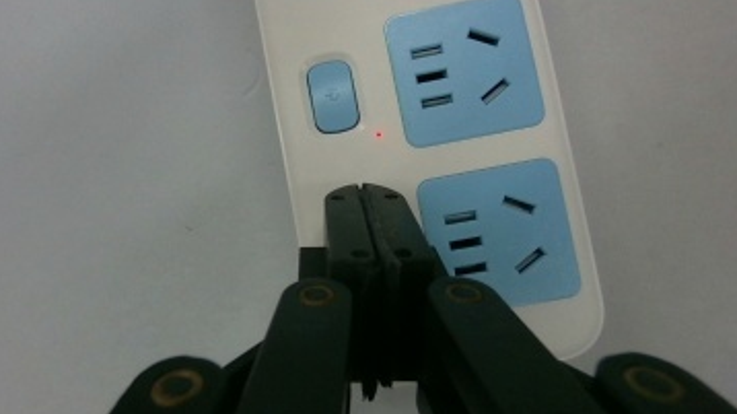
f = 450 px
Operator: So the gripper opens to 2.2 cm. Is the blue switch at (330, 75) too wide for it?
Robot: No
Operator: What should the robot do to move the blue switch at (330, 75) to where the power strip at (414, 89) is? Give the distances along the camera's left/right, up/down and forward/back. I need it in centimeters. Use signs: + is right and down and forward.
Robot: [2.1, 0.4, -0.2]
